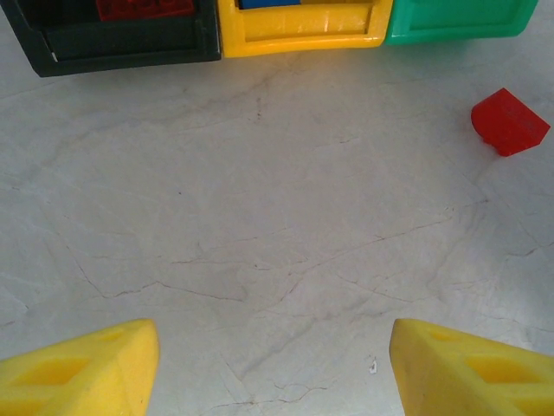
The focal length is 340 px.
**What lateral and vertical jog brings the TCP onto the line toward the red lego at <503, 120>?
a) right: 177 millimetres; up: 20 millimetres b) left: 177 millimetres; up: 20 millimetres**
a

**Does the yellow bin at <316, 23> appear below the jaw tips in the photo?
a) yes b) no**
b

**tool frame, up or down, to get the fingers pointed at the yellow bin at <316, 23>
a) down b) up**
b

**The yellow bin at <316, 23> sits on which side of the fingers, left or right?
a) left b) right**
b

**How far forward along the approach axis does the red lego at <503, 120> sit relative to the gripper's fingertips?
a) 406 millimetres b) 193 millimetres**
b

